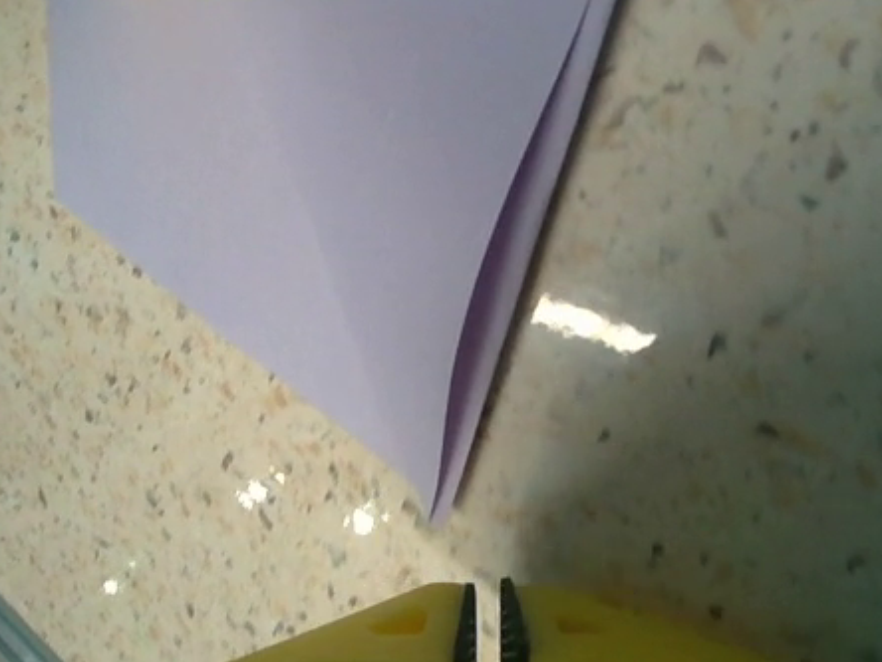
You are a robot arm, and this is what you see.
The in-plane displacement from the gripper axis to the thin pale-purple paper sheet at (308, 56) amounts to 2.2 cm to the left and 6.1 cm up.
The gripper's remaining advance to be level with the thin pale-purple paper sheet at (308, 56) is 2.9 cm.
